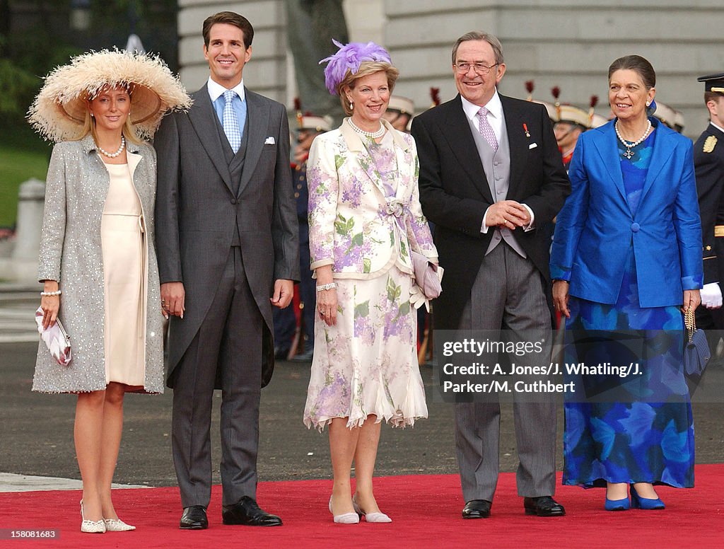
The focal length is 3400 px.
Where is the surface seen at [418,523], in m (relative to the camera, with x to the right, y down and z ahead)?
(0.23, 1.03, 14.14)

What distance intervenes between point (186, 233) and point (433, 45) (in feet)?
90.8

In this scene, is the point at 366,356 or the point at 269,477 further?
the point at 269,477

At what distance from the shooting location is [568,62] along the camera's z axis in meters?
40.8

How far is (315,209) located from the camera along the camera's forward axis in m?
14.3

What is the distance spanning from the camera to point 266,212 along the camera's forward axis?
14391 mm

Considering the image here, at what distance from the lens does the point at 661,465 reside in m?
15.1

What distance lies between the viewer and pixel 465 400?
14875mm

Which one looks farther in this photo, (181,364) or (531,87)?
(531,87)

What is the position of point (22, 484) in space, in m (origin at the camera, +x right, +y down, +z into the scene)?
(-1.70, 1.05, 17.03)

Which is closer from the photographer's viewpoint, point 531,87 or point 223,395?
point 223,395

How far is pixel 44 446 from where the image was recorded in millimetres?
20312

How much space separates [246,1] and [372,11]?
3.67 metres

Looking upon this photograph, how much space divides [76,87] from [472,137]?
1.96 m

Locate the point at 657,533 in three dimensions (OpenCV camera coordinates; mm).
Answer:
(1176, 1027, 13492)

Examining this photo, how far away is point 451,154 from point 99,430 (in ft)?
6.97

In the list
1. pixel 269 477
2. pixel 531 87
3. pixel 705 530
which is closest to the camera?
pixel 705 530

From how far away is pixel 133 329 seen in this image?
1394 cm

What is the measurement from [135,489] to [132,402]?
8.57 metres

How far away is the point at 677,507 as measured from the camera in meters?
15.0

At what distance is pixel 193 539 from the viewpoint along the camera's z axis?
1322 cm

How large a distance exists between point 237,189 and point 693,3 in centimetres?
2810

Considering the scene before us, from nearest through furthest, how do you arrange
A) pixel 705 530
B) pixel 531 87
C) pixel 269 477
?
pixel 705 530 → pixel 269 477 → pixel 531 87
